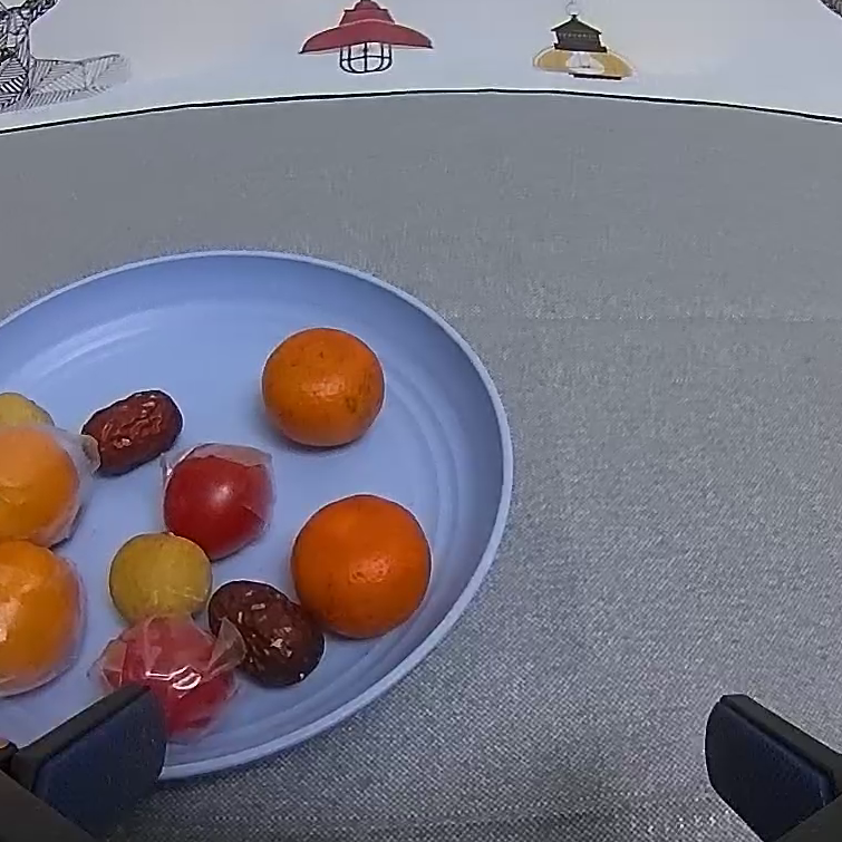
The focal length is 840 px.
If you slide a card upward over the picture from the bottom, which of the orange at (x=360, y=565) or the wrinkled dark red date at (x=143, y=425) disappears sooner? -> the orange
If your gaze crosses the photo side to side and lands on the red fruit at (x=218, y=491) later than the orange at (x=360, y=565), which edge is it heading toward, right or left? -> left
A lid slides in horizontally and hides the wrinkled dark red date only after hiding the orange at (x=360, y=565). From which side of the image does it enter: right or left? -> right
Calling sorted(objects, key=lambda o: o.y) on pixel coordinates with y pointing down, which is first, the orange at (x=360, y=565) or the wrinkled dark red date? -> the wrinkled dark red date
